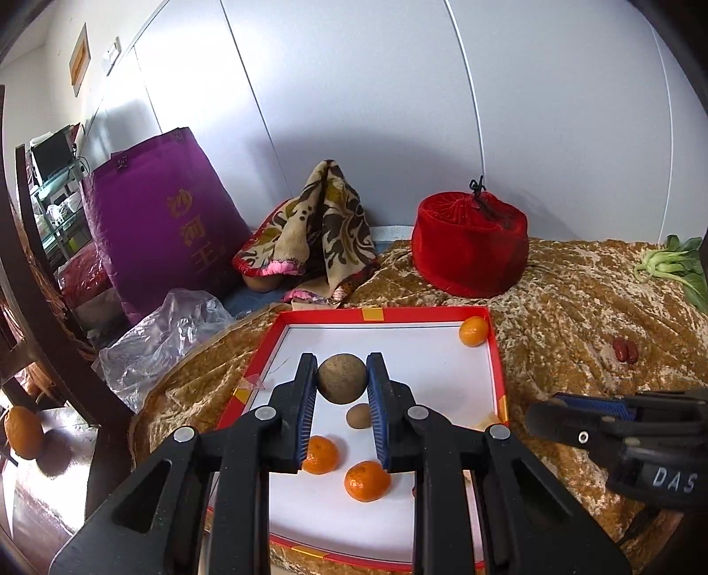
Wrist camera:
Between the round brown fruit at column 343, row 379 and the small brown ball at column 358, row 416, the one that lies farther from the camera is the small brown ball.
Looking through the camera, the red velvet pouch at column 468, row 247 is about 29.4 cm away.
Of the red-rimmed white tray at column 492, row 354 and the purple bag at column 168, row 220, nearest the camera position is the red-rimmed white tray.
